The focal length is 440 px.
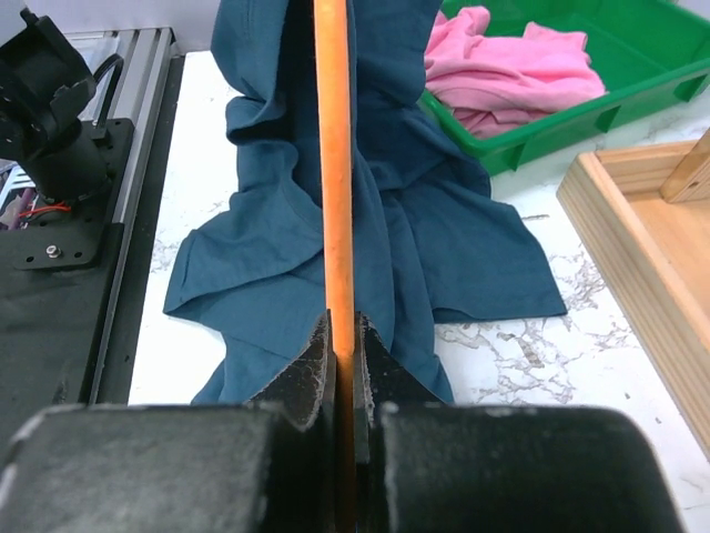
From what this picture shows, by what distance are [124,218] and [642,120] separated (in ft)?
1.854

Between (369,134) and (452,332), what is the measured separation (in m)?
0.180

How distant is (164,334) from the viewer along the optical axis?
1.116 feet

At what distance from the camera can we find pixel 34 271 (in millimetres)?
368

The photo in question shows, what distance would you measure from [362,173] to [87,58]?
19.97 inches

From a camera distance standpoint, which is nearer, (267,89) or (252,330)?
(267,89)

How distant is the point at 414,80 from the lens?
307mm

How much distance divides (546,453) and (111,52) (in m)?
0.702

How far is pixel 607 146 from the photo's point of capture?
464 mm

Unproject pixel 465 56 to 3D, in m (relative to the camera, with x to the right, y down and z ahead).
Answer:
(0.125, -0.236, 0.481)

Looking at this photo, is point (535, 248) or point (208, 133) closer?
point (535, 248)

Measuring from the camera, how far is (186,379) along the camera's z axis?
0.319 metres

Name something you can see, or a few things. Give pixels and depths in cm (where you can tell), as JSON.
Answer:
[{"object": "green bin", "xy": [577, 111], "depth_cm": 39.9}, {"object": "pink garment", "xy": [510, 61]}]

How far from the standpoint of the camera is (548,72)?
0.467m

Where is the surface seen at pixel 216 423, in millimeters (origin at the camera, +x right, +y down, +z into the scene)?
(-11, 12, 34)

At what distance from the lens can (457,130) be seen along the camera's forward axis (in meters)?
0.381

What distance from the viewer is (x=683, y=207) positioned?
1.334 feet

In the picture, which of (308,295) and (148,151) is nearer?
(308,295)
